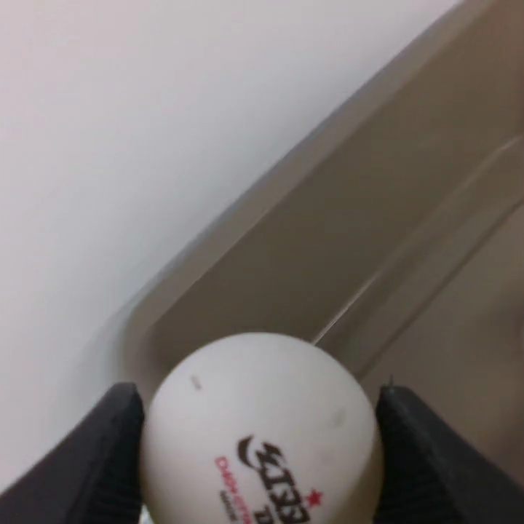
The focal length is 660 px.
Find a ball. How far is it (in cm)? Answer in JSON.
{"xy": [260, 448], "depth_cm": 9.7}
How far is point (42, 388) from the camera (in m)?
0.30
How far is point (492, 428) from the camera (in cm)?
30.3
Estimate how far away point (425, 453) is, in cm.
8.9
